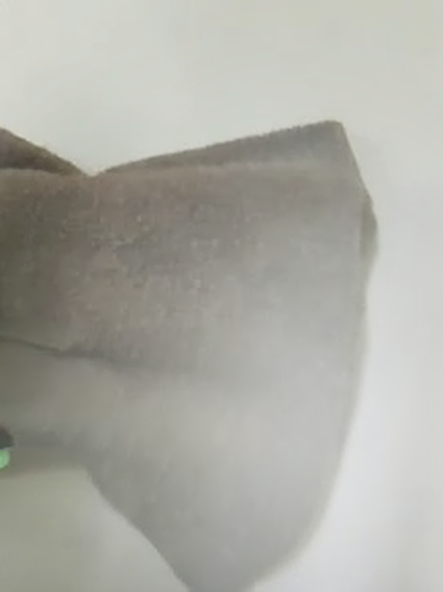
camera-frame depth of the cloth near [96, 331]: 8 inches
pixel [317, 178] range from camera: 8 inches
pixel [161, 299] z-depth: 8 inches
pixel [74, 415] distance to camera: 7 inches
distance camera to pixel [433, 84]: 9 inches
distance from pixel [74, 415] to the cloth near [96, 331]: 1 inch
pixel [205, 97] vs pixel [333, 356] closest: pixel [333, 356]
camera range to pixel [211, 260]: 8 inches
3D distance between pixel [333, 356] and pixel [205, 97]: 4 inches
